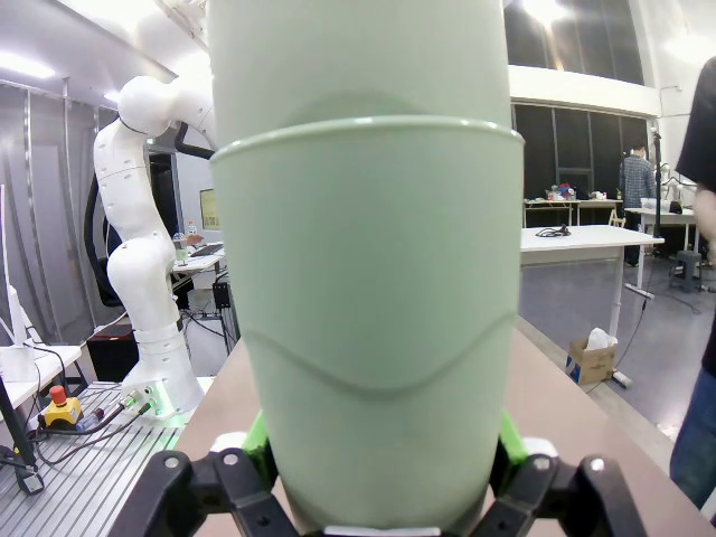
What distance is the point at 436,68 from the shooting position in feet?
0.198

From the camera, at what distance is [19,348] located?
72.6 centimetres

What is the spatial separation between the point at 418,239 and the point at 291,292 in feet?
0.077

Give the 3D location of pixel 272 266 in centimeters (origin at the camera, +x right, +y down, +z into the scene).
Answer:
(-1.3, -0.2, 7.1)

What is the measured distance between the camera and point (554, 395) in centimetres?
47.6

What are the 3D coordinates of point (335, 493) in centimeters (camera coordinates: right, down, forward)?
(-0.3, 4.8, 8.3)

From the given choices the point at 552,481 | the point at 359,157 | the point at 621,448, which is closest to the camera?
the point at 359,157

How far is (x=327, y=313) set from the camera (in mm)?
69

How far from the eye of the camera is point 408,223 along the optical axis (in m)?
0.063

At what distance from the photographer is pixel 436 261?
0.066m

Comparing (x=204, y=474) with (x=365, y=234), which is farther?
(x=204, y=474)

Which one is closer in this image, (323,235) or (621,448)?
(323,235)

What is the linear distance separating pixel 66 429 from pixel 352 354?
97.3 centimetres

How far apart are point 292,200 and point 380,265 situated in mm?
18

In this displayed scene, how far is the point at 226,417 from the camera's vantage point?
1.978ft

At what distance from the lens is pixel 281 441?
8.8cm

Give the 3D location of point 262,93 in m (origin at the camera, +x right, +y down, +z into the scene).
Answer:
(-0.015, -0.032, 0.065)

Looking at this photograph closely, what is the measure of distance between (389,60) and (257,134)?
0.026 m

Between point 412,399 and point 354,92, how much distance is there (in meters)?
0.055

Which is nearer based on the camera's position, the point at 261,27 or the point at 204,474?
the point at 261,27

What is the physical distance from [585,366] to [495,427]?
229.0 centimetres

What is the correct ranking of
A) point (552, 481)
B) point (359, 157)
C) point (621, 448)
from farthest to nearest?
point (621, 448)
point (552, 481)
point (359, 157)

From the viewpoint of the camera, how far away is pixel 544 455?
0.300 ft
